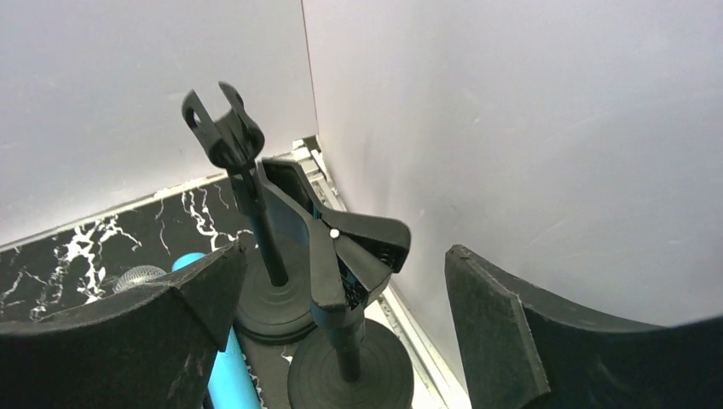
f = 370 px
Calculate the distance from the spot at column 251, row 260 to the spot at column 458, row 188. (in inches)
Best guess: 9.6in.
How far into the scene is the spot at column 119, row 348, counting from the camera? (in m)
Estimated at 0.071m.
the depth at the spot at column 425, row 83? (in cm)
The spot at column 425, row 83 sits about 23.3cm away.
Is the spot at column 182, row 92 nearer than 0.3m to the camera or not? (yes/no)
no
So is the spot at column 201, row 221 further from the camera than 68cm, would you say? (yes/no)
no
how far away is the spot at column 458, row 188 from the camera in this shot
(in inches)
Depth: 9.5in.
